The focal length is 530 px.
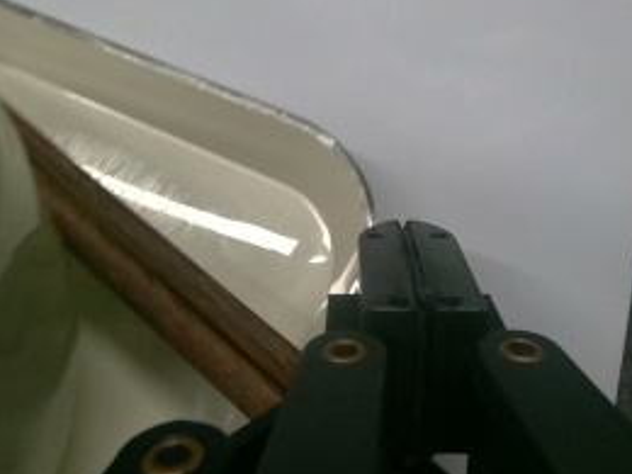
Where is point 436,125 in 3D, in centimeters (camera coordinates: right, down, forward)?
(3.3, -3.0, 14.1)

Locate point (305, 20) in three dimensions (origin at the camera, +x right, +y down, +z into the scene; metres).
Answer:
(-0.003, -0.065, 0.158)

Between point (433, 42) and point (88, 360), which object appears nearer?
point (88, 360)

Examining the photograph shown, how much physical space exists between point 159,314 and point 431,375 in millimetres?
50

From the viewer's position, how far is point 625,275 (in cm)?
12.0

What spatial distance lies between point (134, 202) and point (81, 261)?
0.022 meters

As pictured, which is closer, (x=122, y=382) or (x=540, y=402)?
(x=540, y=402)

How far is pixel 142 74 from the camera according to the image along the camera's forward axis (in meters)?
0.133

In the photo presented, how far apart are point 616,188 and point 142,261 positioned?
0.115m

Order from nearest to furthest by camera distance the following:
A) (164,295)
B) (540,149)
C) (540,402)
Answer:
(540,402), (164,295), (540,149)

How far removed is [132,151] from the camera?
14.0 cm

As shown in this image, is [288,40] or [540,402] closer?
[540,402]

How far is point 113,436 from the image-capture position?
110mm

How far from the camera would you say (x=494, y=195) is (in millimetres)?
131

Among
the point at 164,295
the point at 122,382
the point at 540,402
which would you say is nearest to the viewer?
the point at 540,402

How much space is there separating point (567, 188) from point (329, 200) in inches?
2.43

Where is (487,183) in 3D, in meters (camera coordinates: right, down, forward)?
(0.044, -0.014, 0.133)

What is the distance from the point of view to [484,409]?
69 mm

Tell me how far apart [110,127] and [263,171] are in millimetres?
45

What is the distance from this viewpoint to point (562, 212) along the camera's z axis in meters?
0.128

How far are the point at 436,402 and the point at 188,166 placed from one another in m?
0.089

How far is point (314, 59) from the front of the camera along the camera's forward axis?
5.98 inches

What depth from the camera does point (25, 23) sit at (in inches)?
5.60
